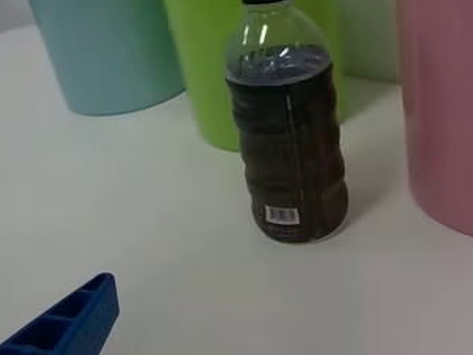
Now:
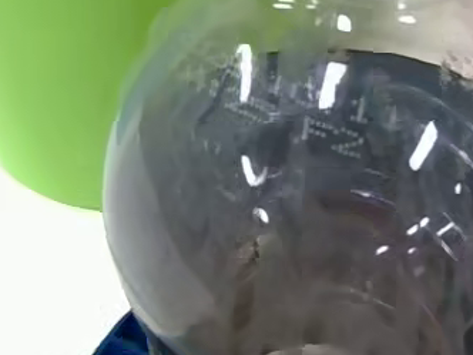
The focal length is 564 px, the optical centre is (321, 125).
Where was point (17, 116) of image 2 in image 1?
[212, 102]
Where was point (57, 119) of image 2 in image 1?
[226, 102]
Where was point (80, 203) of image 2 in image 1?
[233, 147]
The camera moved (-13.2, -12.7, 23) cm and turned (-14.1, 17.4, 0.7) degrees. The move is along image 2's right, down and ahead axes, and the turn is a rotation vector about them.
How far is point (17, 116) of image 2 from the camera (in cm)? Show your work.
Same point in image 1: (212, 102)
Lens distortion: small
With the camera's turn undone = (212, 102) rotated by (14.1, -17.4, -0.7) degrees = (5, -51)
Shift in y = -51 − 116 = -167 px
Pixels from centre = -51 − 125 = -176 px
Depth = (focal length × move down − pixels from centre × move ahead) ÷ shift = (564 × (-12.7) − (-176) × 23) ÷ (-167) = (-7162.8 − (-4048)) ÷ (-167) = -3114.8 ÷ (-167) = 18.7 cm
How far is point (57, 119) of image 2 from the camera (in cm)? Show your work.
Same point in image 1: (226, 102)
Lens distortion: small
With the camera's turn undone = (226, 102) rotated by (14.1, -17.4, -0.7) degrees = (23, -51)
Shift in y = -51 − 119 = -170 px
Pixels from centre = -51 − 125 = -176 px
Depth = (focal length × move down − pixels from centre × move ahead) ÷ shift = (564 × (-12.7) − (-176) × 23) ÷ (-170) = (-7162.8 − (-4048)) ÷ (-170) = -3114.8 ÷ (-170) = 18.3 cm
